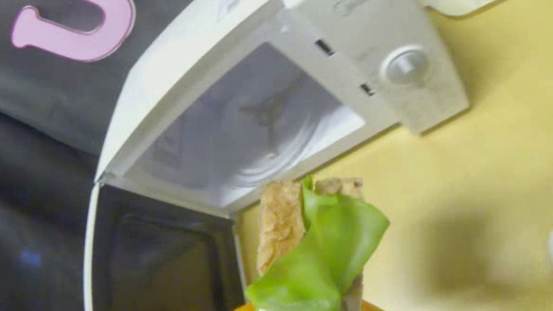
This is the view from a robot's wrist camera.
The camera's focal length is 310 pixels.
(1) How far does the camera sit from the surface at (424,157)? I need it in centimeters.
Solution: 33.0
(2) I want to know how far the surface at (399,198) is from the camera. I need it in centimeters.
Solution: 33.3
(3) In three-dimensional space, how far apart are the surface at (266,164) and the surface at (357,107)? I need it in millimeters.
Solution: 171
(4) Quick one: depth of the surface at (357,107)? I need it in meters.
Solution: 0.333
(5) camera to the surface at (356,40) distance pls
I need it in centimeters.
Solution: 21.7
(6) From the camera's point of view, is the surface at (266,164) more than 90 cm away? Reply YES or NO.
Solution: NO
